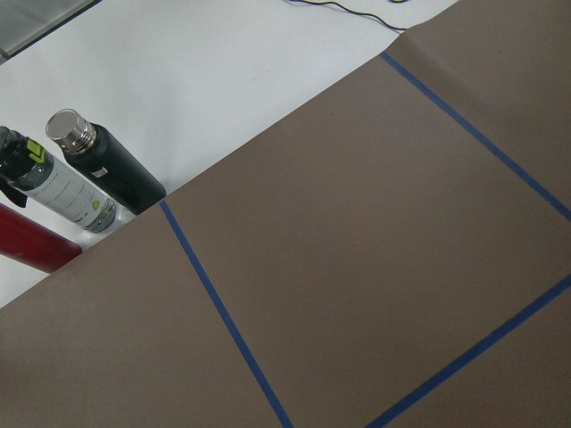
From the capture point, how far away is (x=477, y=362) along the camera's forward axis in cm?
44.1

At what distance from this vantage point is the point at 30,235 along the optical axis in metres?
0.60

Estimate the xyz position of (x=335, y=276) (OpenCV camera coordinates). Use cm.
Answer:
(6.1, 7.5, 51.3)

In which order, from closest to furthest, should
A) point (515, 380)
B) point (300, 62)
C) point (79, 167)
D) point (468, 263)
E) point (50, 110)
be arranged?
point (515, 380), point (468, 263), point (79, 167), point (300, 62), point (50, 110)

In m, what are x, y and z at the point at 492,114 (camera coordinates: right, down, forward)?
(0.276, -0.137, 0.555)

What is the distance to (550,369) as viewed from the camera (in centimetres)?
42.4

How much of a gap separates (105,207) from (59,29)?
59.9cm

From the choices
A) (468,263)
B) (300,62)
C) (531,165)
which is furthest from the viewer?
(300,62)

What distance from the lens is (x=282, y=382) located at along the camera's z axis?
1.561 ft

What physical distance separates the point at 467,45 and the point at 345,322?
0.44 m

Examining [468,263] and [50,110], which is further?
[50,110]

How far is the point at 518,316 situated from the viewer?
0.45 metres

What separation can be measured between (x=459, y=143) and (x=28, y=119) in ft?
2.85

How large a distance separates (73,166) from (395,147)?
17.12 inches

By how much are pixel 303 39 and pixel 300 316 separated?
0.57m

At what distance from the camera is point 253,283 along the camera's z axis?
53.2 centimetres

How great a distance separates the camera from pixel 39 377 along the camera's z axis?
54.1cm

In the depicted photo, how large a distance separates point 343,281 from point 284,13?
2.047 ft

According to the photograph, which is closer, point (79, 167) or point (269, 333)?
point (269, 333)

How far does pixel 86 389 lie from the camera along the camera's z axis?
52.1cm

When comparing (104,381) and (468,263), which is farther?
(104,381)

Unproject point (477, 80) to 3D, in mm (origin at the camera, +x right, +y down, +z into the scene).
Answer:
(269, -191, 581)

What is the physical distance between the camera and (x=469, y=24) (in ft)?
2.05
